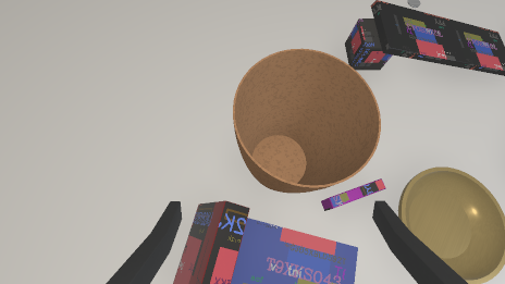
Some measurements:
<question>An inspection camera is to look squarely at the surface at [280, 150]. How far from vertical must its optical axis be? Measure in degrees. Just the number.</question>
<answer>0</answer>
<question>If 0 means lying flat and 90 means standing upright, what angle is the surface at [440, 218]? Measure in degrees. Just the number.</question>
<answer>0</answer>
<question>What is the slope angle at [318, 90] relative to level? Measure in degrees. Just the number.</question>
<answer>83</answer>
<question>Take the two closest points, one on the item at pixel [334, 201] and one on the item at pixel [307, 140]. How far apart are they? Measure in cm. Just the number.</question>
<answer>2.3</answer>
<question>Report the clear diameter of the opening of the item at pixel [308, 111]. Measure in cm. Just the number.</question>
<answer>9.6</answer>
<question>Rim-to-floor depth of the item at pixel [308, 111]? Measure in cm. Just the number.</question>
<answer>13.5</answer>
